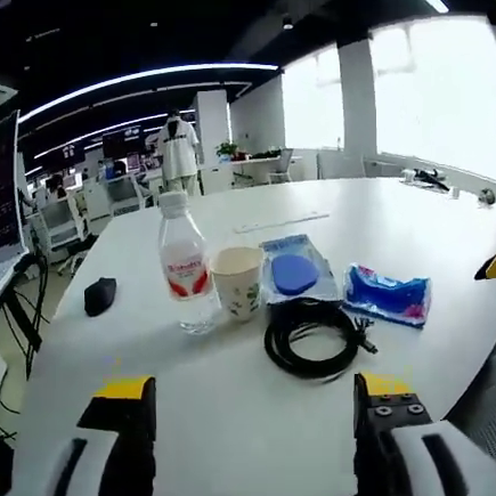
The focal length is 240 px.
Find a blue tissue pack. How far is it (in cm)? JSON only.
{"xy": [374, 295], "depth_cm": 32.2}
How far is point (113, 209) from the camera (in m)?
2.388
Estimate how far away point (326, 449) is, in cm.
15.9
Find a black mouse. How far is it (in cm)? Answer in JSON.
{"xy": [100, 293], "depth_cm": 35.9}
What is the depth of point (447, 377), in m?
0.189
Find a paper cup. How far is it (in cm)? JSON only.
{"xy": [232, 284], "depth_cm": 28.1}
